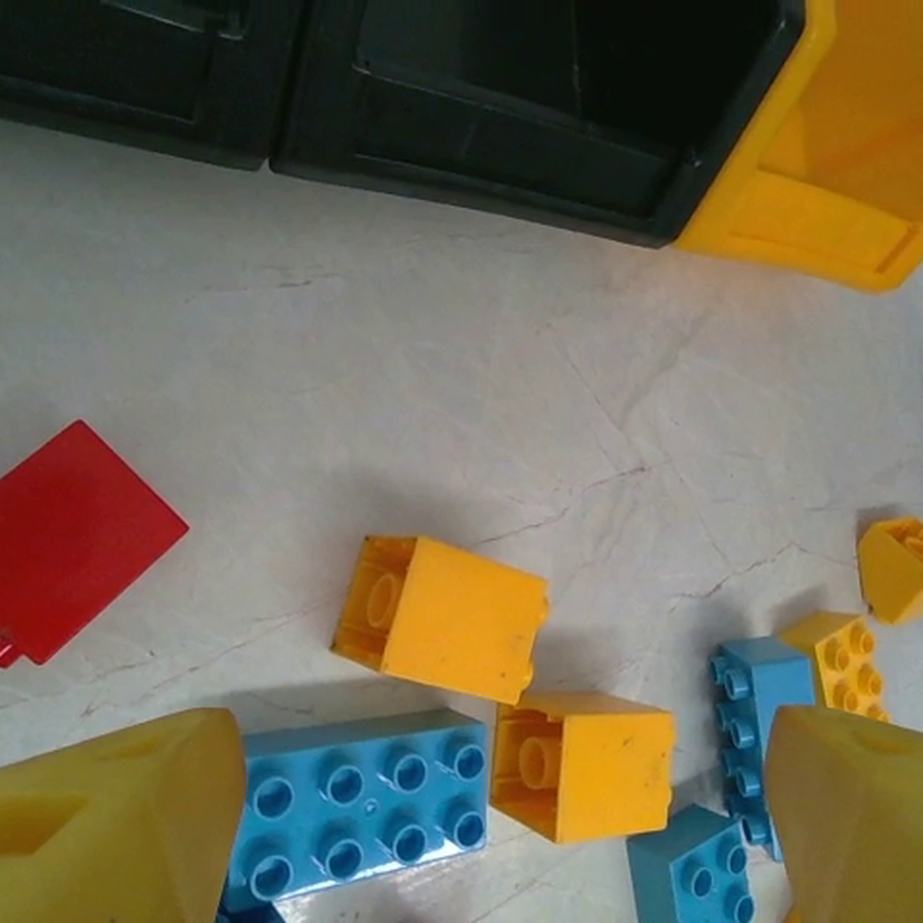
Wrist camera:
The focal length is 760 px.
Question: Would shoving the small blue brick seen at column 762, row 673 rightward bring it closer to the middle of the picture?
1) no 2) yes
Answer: 1

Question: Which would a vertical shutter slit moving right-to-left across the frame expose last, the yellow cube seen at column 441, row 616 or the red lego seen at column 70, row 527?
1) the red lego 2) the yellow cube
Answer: 1

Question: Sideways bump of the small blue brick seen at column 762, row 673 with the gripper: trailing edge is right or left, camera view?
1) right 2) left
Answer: 2

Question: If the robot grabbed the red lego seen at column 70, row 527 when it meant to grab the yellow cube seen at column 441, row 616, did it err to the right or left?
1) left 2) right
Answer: 1

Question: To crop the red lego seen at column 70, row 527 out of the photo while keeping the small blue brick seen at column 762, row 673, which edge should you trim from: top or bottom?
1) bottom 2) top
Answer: 2

